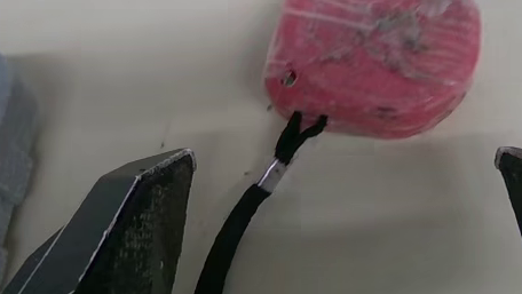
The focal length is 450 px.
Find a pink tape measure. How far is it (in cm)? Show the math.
Position in the image: (376, 45)
Edges: (275, 32), (477, 59)
Apparent size = √((477 − 275)² + (59 − 32)²) = 204 px
Real size ≈ 5.4 cm
Distance from the camera = focal length × real size / apparent size = 450 × 5.4 / 204 = 11.9 cm
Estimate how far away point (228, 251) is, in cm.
11.1
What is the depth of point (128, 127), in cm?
12.9
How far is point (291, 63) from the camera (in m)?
0.119
